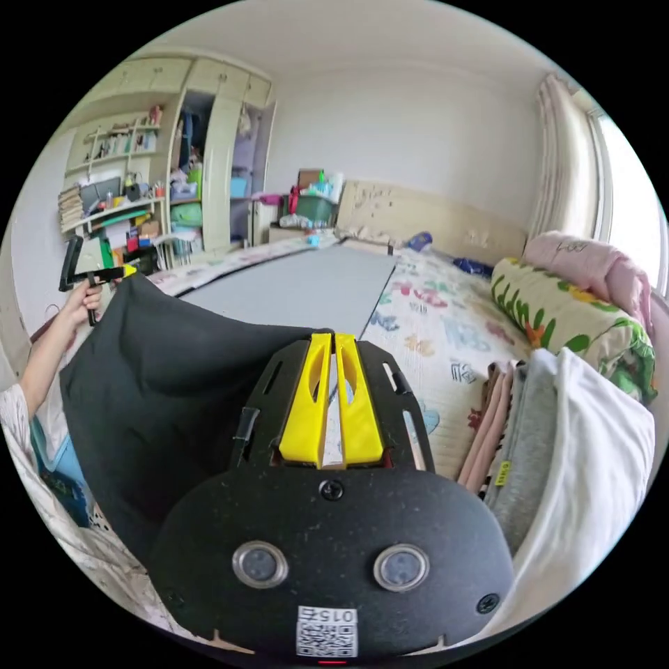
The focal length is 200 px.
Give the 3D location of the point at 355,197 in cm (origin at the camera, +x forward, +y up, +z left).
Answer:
(202.0, 169.9, -24.0)

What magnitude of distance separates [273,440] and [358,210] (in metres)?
2.563

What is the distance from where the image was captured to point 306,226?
76.76 inches

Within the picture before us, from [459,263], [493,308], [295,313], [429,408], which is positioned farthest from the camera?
[459,263]

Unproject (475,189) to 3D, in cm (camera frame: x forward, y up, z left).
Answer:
(147.4, 165.8, -157.4)

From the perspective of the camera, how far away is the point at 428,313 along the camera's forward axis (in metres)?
0.592

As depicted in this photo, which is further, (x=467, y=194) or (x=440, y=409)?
(x=467, y=194)

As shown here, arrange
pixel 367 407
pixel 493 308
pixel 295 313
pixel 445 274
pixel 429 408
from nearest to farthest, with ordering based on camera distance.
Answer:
1. pixel 367 407
2. pixel 429 408
3. pixel 295 313
4. pixel 493 308
5. pixel 445 274

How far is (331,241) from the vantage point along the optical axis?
62.46 inches

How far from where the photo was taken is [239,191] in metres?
2.308

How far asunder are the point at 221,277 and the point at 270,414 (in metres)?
0.701

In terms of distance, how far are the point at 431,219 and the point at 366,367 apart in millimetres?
2448

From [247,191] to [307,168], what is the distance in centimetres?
109.5

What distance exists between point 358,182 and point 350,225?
58.2 centimetres

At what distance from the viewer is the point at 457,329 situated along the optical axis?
539 mm

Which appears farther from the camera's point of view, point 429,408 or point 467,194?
point 467,194

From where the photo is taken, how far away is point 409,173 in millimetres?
1698

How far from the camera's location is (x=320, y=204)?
196.1cm

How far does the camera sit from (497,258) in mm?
1693

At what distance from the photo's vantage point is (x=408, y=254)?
158.4 centimetres

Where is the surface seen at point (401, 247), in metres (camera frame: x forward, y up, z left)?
(1.758, 0.890, -0.649)

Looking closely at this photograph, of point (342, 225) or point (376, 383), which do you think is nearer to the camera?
point (376, 383)

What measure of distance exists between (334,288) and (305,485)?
618mm
